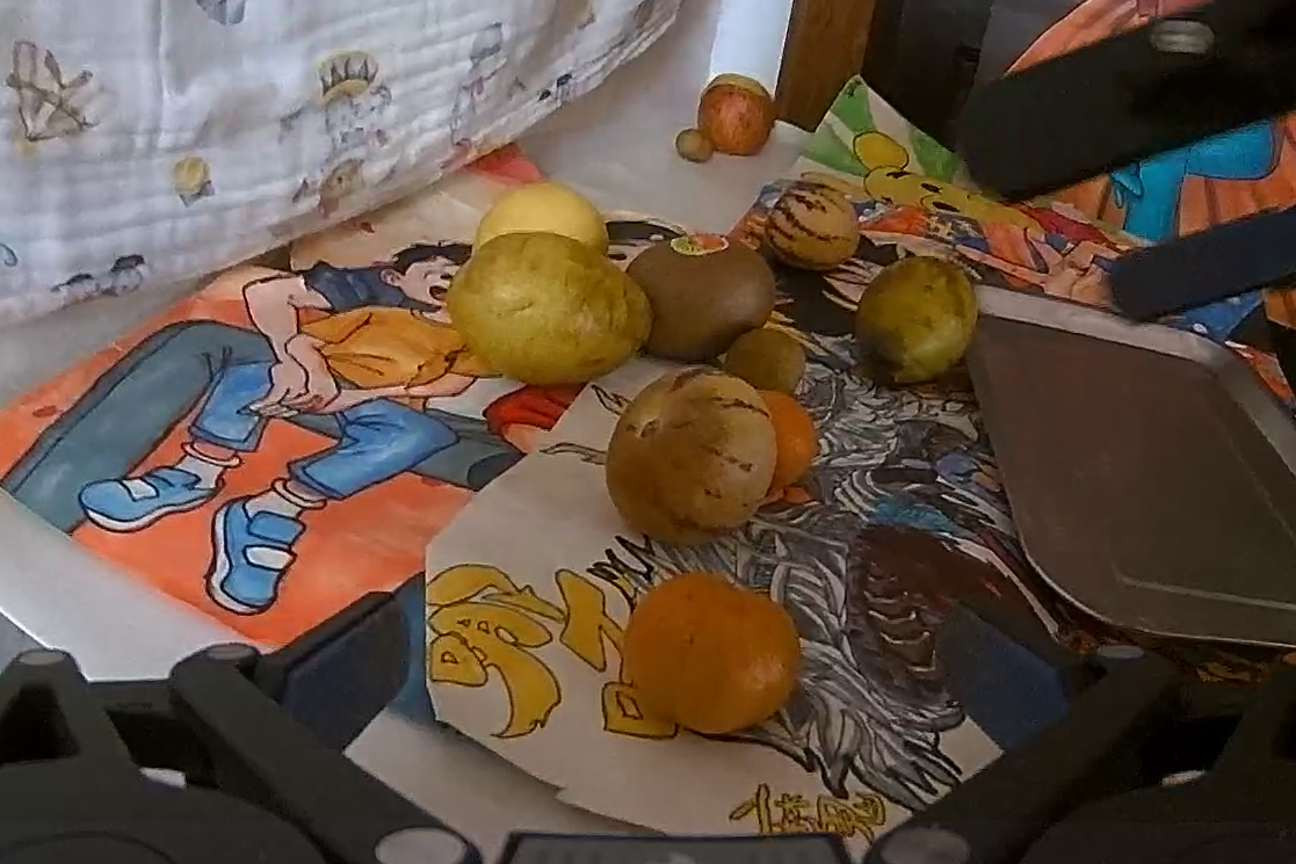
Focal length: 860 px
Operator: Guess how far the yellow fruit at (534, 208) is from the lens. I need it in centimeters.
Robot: Maybe 33.4 cm.
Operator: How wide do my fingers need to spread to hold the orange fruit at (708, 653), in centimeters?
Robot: About 3.8 cm, judging by the image.
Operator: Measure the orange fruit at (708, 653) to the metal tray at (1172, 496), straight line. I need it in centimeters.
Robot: approx 25.4 cm
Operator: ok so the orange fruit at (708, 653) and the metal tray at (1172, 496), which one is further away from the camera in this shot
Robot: It's the metal tray.
